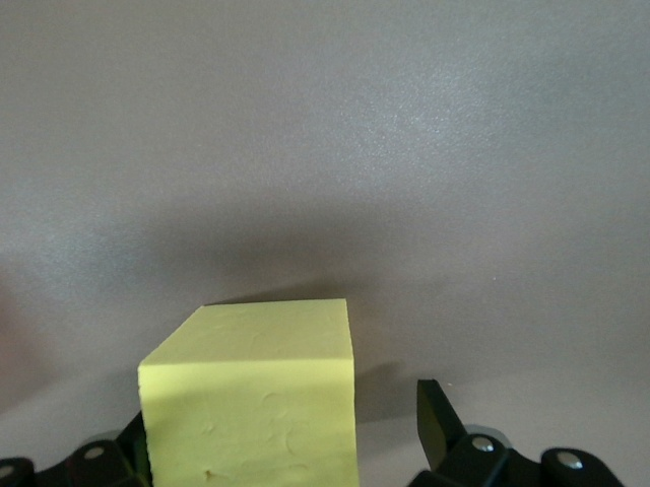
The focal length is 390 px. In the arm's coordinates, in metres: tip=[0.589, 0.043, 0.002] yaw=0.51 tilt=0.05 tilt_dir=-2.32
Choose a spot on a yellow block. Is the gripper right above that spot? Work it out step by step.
Yellow block: at (255, 407)
Going straight down, the gripper lands at: (301, 388)
Error right in the image: about -0.007 m
Error up in the image: about 0.022 m (as if seen from straight overhead; perspective puts the point's pixel below the landing spot)
Image right, in the arm's axes = (cos(yaw), sin(yaw)) = (cos(0.51), sin(0.51)) = (0.873, 0.488)
Image up, in the arm's axes = (-sin(yaw), cos(yaw)) = (-0.488, 0.873)
Move = error right * image right + error up * image up = -0.007 * (0.873, 0.488) + 0.022 * (-0.488, 0.873) = (-0.017, 0.016) m
Goal = tip + move = (0.589, 0.043) + (-0.017, 0.016) = (0.572, 0.059) m
Length of the move = sqrt((-0.017)^2 + 0.016^2) = 0.023 m
Lined up (within 0.02 m)? 0.023 >= 0.02, so no
